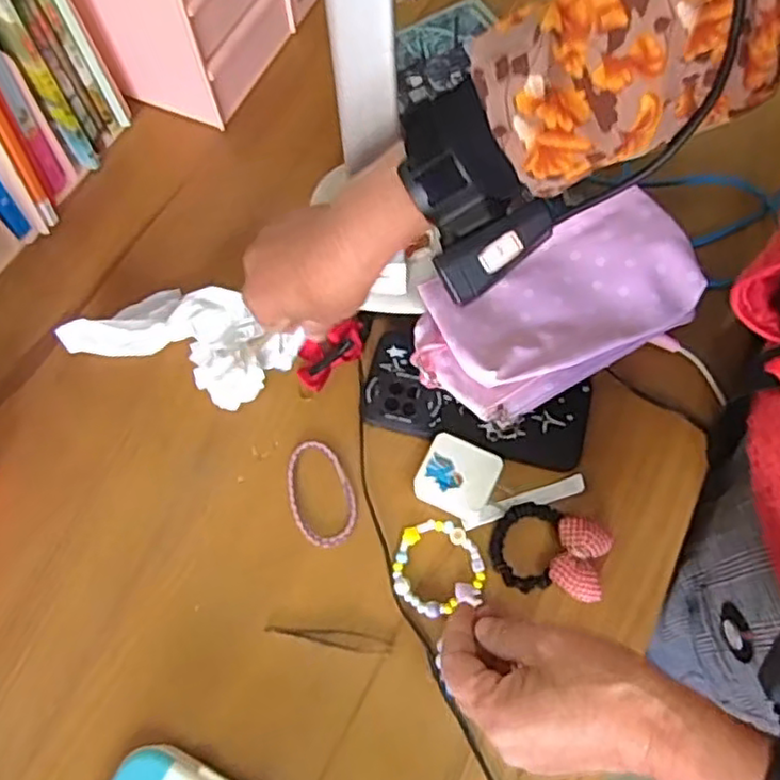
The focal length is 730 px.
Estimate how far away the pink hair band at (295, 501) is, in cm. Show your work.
Opposite edges: (304, 441), (336, 546)
Real size ≈ 7.8 cm
Apparent size = √((336 - 304)² + (546 - 441)²) = 110 px
Distance = focal length · real size / apparent size = 730 · 7.8 / 110 = 51.8 cm
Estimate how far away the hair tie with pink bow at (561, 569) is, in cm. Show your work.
Opposite edges: (491, 532), (607, 554)
Real size ≈ 7.9 cm
Apparent size = √((607 - 491)² + (554 - 532)²) = 118 px
Distance = focal length · real size / apparent size = 730 · 7.9 / 118 = 48.9 cm
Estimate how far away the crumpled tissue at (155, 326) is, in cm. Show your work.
Opposite edges: (64, 324), (257, 397)
Real size ≈ 15.7 cm
Apparent size = √((257 - 64)² + (397 - 324)²) = 206 px
Distance = focal length · real size / apparent size = 730 · 15.7 / 206 = 55.6 cm
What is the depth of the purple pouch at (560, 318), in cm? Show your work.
Opposite edges: (420, 374), (688, 240)
Real size ≈ 22.1 cm
Apparent size = √((688 - 420)² + (374 - 240)²) = 300 px
Distance = focal length · real size / apparent size = 730 · 22.1 / 300 = 53.8 cm
